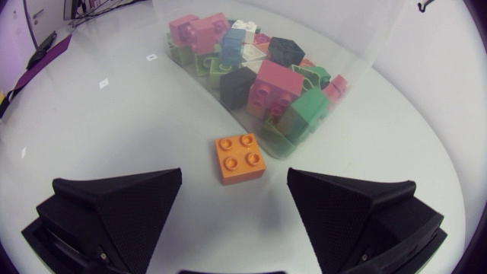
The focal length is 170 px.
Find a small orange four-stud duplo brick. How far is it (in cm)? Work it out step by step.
Position in the image: (240, 160)
Endpoints: (218, 162), (260, 154)
Apparent size = sqrt((260 - 218)**2 + (162 - 154)**2) = 43 px
Real size ~ 3.0 cm
Depth = focal length * real size / apparent size = 170 * 3.0 / 43 = 11.9 cm
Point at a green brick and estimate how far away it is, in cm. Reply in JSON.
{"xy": [181, 53], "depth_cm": 18.2}
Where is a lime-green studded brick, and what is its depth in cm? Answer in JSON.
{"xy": [221, 68], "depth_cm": 13.0}
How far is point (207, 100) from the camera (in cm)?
17.9
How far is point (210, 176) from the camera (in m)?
0.132
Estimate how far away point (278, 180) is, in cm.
13.4
